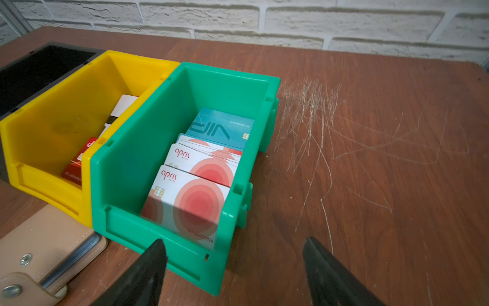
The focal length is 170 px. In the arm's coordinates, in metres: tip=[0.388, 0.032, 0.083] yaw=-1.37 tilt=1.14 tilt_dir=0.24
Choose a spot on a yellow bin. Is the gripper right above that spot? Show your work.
Yellow bin: pixel (48, 191)
Going straight down, the gripper lands at: (245, 267)
Offset right in the picture: about -0.177 m
Offset up in the picture: about 0.049 m
Picture right, in the arm's axes = (cos(yaw), sin(yaw)) = (cos(-1.37), sin(-1.37)) = (0.199, -0.980)
Picture up, in the arm's axes = (-sin(yaw), cos(yaw)) = (0.980, 0.199)
Move = offset right * picture right + offset up * picture up = -0.177 * (0.199, -0.980) + 0.049 * (0.980, 0.199) = (0.013, 0.183) m
New position = tip + move = (0.388, 0.032) + (0.013, 0.183) = (0.401, 0.215) m
Distance to move = sqrt(0.013^2 + 0.183^2) = 0.183 m
Lined up (within 0.02 m)? 0.183 >= 0.02, so no
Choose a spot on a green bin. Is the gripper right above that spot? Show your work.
Green bin: pixel (126, 148)
Going straight down, the gripper lands at: (245, 267)
Offset right in the picture: about -0.095 m
Offset up in the picture: about 0.072 m
Picture right, in the arm's axes = (cos(yaw), sin(yaw)) = (cos(-1.37), sin(-1.37)) = (0.199, -0.980)
Picture up, in the arm's axes = (-sin(yaw), cos(yaw)) = (0.980, 0.199)
Move = offset right * picture right + offset up * picture up = -0.095 * (0.199, -0.980) + 0.072 * (0.980, 0.199) = (0.052, 0.107) m
New position = tip + move = (0.388, 0.032) + (0.052, 0.107) = (0.440, 0.139) m
Distance to move = sqrt(0.052^2 + 0.107^2) = 0.119 m
Lined up (within 0.02 m)? 0.119 >= 0.02, so no
